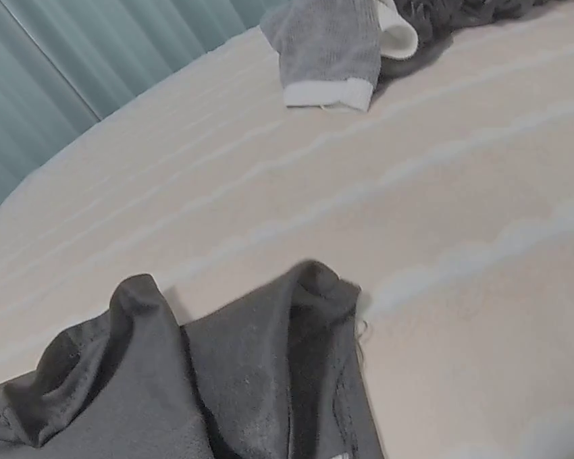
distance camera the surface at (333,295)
140 mm
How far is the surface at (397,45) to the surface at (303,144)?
123 mm
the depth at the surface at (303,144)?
281 mm
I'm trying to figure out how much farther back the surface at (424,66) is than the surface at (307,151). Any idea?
40 mm
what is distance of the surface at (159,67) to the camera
1454 mm
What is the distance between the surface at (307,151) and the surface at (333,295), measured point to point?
153 mm
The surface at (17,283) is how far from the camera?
357 mm
